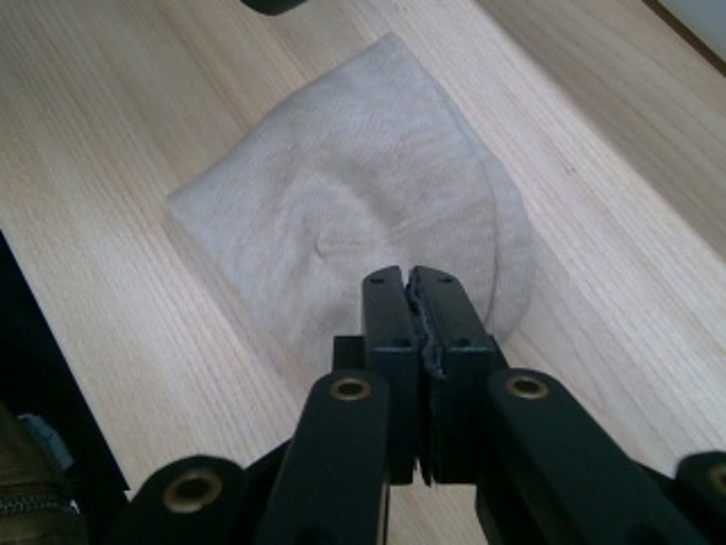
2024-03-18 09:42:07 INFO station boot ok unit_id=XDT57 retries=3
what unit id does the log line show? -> the unit id in the log is XDT57.
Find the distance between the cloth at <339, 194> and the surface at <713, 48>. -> Estimated: 12.7 cm.
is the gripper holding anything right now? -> no, its jaws look closed and empty
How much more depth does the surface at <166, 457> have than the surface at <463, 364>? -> Looks like 7.4 cm.
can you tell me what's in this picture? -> a black gripper with closed jaws is over a light wood-grain surface, where a pale grey piece of fabric is lying a bit rumpled.
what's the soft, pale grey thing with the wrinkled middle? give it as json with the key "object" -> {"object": "piece of fabric"}
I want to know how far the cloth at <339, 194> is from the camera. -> Depth: 15.0 cm.
